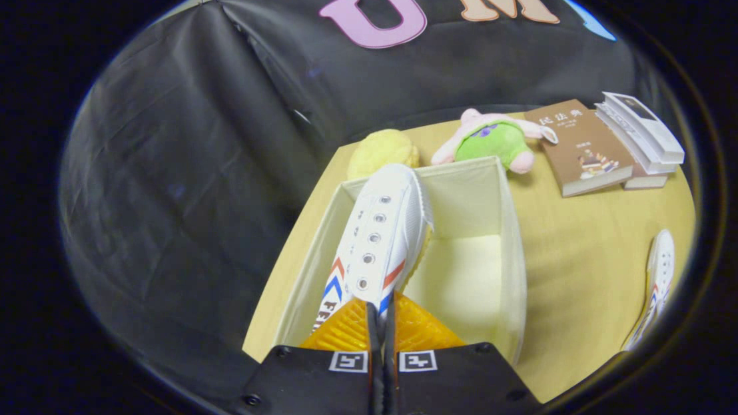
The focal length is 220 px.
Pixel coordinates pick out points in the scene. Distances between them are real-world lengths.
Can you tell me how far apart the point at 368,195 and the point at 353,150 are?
0.55 meters

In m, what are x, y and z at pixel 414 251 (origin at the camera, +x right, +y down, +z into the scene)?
(0.031, 0.035, 0.146)

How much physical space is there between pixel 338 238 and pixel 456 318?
19.3 centimetres

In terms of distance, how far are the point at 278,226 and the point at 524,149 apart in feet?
2.55

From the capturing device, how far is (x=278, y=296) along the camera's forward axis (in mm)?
434

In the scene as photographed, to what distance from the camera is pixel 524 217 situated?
0.940 ft

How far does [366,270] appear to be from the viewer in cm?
13.5

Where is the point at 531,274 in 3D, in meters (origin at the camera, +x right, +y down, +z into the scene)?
(0.226, 0.108, 0.230)

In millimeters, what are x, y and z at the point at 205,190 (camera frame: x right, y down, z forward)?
(-497, -60, 524)

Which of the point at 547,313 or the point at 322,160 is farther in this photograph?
the point at 322,160

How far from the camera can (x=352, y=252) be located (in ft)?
0.49

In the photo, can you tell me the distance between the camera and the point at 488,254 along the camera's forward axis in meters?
0.26

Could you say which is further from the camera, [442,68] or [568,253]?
[442,68]

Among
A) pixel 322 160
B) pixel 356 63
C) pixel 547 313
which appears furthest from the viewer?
pixel 322 160

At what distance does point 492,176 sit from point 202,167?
2.346 feet

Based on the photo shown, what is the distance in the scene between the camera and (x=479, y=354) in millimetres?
58

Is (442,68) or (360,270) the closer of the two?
(360,270)

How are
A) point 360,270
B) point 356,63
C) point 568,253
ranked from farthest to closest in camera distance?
point 356,63, point 568,253, point 360,270

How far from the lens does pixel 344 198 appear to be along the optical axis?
268mm

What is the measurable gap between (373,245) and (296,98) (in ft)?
2.67

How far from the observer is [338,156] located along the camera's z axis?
0.71 metres

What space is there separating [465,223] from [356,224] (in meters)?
0.17

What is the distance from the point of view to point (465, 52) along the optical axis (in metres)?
0.45
